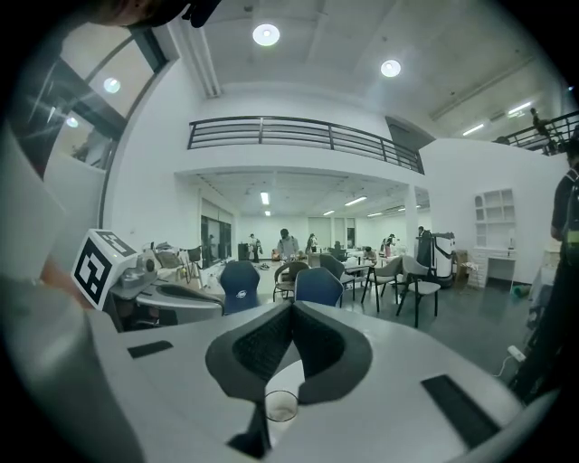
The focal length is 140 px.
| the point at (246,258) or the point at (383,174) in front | the point at (383,174) |
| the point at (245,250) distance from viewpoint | 6.27 metres |
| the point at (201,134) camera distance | 2.58 metres |
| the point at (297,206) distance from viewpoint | 6.15 metres |
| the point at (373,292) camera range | 2.51 metres |
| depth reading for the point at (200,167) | 2.41 metres |
